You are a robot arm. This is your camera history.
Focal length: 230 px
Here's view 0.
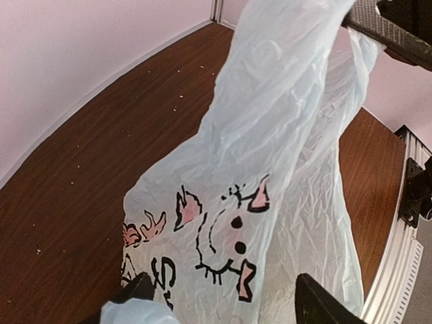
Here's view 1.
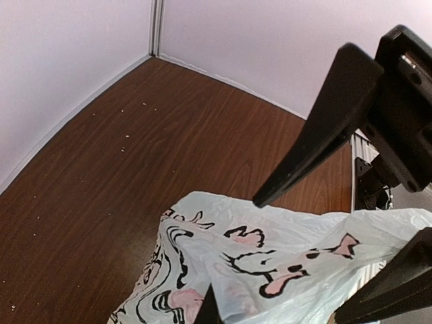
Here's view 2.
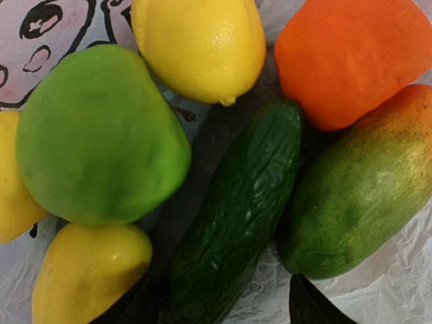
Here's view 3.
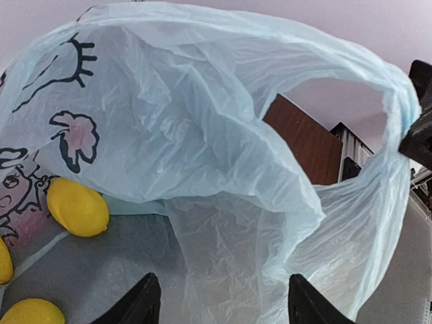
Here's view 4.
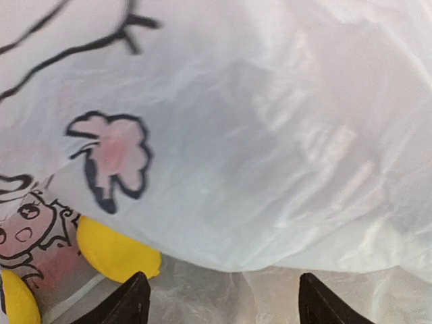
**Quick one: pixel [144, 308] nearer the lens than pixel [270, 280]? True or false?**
true

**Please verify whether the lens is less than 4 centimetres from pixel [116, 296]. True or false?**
false

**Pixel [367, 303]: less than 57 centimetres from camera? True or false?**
true

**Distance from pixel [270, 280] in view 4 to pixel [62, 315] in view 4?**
23 centimetres

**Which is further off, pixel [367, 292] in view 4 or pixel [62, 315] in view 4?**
pixel [367, 292] in view 4

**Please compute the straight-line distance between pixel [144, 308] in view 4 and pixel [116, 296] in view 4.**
2 centimetres

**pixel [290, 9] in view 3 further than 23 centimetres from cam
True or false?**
true

